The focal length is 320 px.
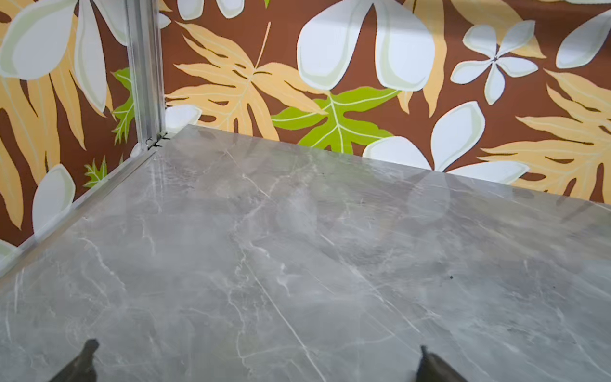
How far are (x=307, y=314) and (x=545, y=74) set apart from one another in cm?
42.9

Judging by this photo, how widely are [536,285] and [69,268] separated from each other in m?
0.444

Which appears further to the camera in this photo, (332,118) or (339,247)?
(332,118)

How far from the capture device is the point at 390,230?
1.279ft

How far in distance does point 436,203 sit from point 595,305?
0.168 meters

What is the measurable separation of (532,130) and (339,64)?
27.8 centimetres

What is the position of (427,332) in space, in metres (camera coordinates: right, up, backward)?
(0.096, -0.108, -0.284)

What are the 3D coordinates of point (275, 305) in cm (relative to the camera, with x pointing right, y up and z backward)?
(-2.8, -9.0, -27.5)

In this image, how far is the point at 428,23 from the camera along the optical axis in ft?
1.474

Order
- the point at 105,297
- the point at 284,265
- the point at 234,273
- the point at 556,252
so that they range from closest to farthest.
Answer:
the point at 105,297 → the point at 234,273 → the point at 284,265 → the point at 556,252

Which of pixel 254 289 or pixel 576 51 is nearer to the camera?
pixel 254 289

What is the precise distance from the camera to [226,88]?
20.08 inches

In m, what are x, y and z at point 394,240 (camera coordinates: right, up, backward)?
(0.093, -0.051, -0.375)

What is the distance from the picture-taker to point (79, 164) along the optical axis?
39.0 centimetres

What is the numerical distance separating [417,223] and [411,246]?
47mm

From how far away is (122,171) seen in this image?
0.442 meters

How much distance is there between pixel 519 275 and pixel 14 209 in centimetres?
53.0

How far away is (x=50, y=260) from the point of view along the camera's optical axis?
0.261m

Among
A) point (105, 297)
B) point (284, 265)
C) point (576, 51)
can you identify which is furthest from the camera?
point (576, 51)

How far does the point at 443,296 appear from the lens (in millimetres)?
322

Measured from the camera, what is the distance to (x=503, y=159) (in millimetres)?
526

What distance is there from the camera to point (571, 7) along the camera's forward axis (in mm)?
432
